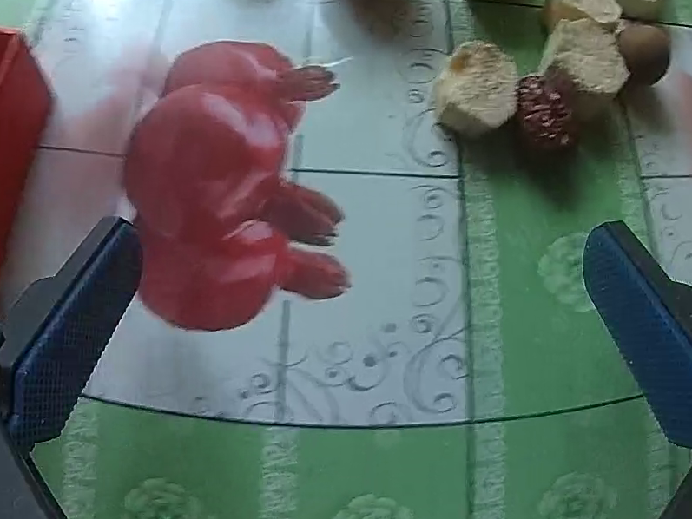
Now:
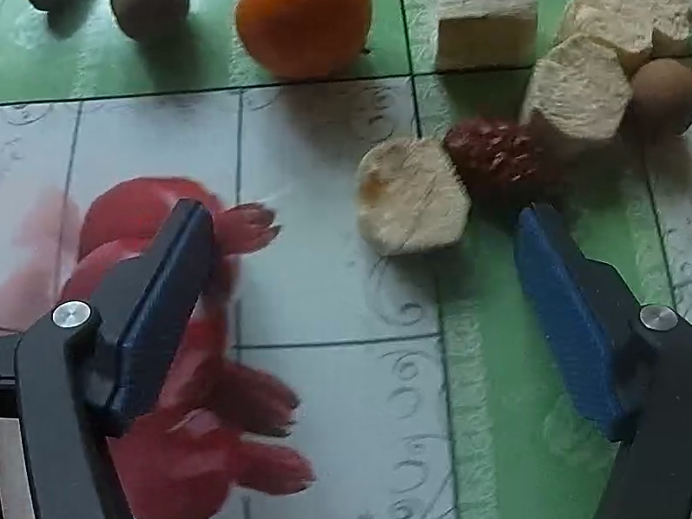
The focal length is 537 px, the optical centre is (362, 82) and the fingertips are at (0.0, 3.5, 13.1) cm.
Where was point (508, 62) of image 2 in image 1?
out of view
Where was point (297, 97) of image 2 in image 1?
out of view
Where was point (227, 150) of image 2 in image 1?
[298, 29]
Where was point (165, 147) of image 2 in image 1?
[245, 22]
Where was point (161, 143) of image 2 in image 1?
[242, 19]
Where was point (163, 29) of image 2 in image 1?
out of view
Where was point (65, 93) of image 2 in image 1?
out of view
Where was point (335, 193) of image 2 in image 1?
[380, 67]
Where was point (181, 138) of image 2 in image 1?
[259, 17]
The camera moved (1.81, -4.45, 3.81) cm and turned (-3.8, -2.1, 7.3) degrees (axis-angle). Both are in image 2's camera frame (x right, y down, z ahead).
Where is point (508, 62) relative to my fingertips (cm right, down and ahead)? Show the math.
Match in image 1: out of view, so can't triangulate
Estimated depth ≈ 14.1 cm
Right of the camera = (x - centre x) * depth / focal length = (508 - 362) * 14.1 / 537 = 3.8 cm
Down from the camera = (y - centre y) * depth / focal length = (62 - 82) * 14.1 / 537 = -0.5 cm
From the fingertips = (right, down, depth) - fingertips = (3.8, -0.5, 14.1) - (0.0, 3.5, 13.1) = (3.8, -4.0, 1.0) cm
If I closed now, would that point be between the fingertips? no
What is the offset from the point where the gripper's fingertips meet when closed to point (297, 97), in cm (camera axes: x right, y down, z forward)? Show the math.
Match in image 1: out of view, so can't triangulate
Estimated depth ≈ 14.3 cm
Right of the camera = (x - centre x) * depth / focal length = (297 - 362) * 14.3 / 537 = -1.7 cm
Down from the camera = (y - centre y) * depth / focal length = (97 - 82) * 14.3 / 537 = 0.4 cm
From the fingertips = (right, down, depth) - fingertips = (-1.7, 0.4, 14.3) - (0.0, 3.5, 13.1) = (-1.7, -3.1, 1.2) cm
If I closed now, would that point be between the fingertips? no
